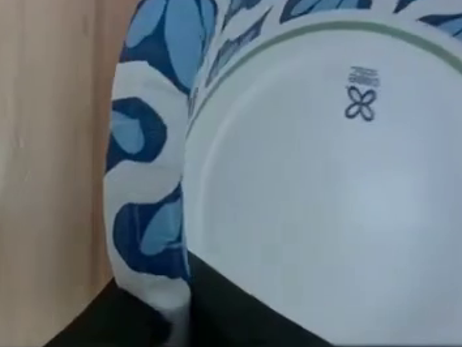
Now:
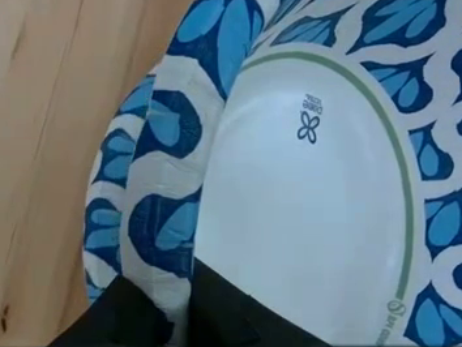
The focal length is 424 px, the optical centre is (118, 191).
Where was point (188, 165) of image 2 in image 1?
moved
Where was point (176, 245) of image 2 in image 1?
moved
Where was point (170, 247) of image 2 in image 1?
moved
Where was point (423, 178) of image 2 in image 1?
out of view
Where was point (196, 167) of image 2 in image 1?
moved
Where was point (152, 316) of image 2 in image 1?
on the gripper
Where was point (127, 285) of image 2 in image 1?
on the gripper
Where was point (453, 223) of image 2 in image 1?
out of view
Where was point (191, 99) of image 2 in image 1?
moved
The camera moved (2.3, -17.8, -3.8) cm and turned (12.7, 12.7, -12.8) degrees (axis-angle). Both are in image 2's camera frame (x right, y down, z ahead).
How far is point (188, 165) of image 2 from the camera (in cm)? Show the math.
Same point in image 1: it moved, so can't triangulate
Depth by eye: about 8.1 cm
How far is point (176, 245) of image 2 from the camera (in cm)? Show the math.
Same point in image 1: it moved, so can't triangulate
Depth by eye: about 7.9 cm
